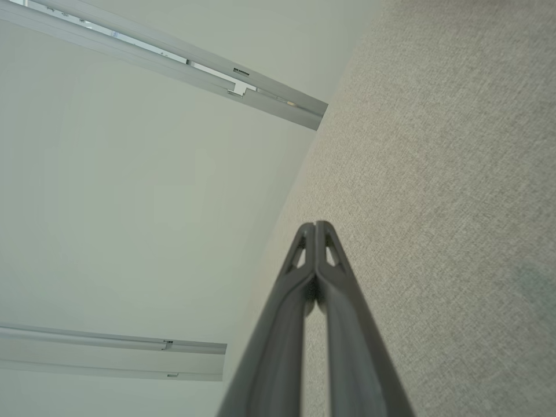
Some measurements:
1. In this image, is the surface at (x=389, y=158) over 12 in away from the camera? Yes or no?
No
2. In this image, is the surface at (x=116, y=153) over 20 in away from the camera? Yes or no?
Yes
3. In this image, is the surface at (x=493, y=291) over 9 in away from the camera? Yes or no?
No
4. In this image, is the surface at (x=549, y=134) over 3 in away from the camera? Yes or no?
Yes
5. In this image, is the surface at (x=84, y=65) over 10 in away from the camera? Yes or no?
Yes
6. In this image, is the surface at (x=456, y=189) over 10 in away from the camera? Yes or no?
No
